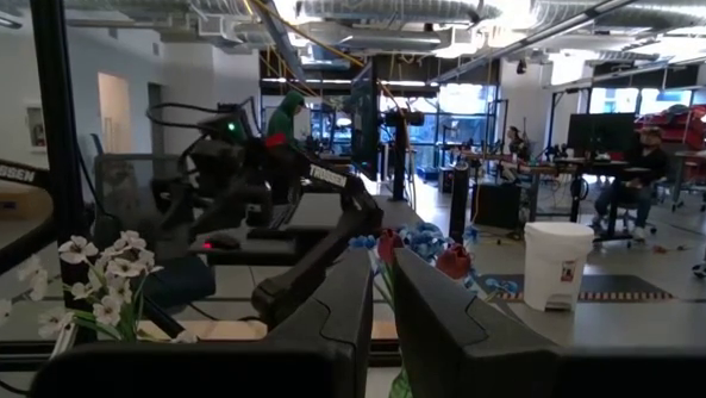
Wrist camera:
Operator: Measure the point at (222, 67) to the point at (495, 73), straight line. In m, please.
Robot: ~4.14 m
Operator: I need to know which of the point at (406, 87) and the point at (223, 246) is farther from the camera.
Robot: The point at (406, 87)
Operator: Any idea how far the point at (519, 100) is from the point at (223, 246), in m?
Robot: ~5.75 m
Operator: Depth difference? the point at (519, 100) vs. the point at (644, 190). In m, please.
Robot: ~1.28 m
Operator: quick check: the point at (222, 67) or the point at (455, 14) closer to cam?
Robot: The point at (455, 14)
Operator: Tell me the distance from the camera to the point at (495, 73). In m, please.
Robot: ~5.85 m
